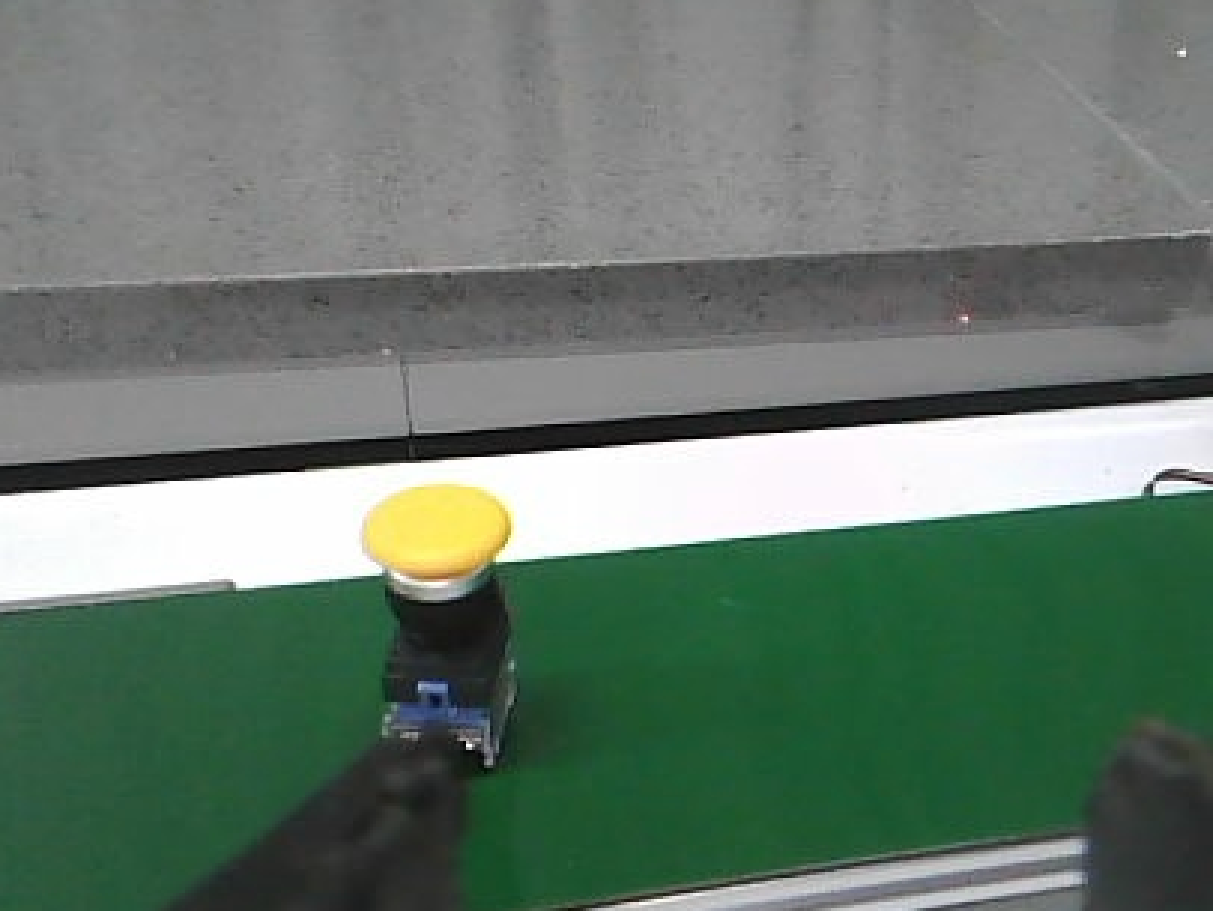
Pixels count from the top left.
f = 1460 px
**Question:** What's the minimum gripper opening that fits around the yellow button at column 434, row 530? I need it in millimeters.
**Answer:** I'd estimate 37 millimetres.

**Question:** how far away is the yellow button at column 434, row 530 from the camera in this shot
I need it in millimeters.
**Answer:** The depth is 384 millimetres.

